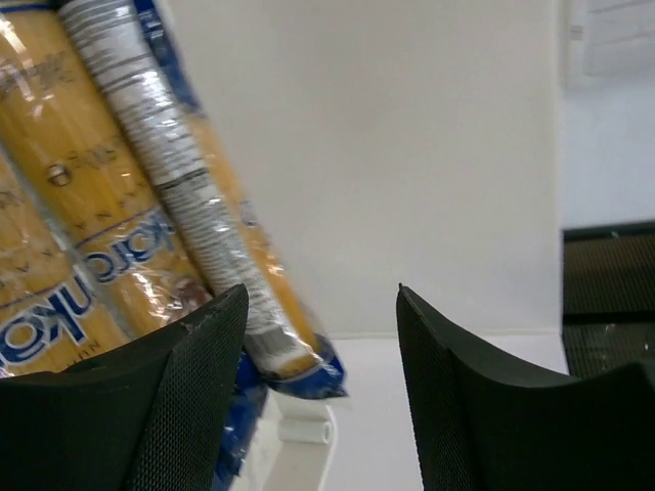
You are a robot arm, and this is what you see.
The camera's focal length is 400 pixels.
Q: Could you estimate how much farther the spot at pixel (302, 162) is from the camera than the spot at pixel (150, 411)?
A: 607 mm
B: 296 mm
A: B
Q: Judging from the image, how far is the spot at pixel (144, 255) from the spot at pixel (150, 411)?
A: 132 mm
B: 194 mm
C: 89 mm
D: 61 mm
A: A
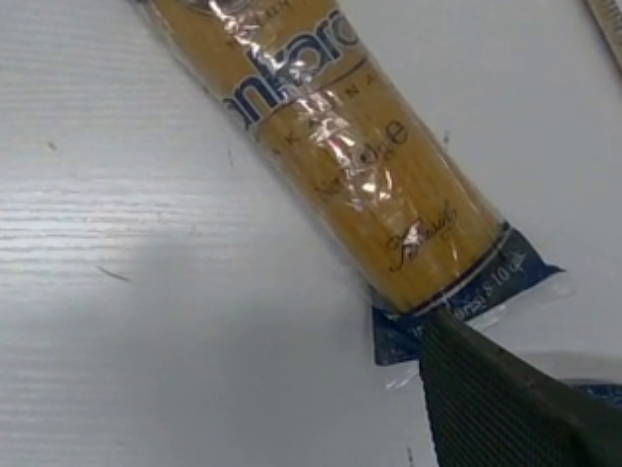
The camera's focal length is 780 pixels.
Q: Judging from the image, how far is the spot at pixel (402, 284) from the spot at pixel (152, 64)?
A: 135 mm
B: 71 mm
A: A
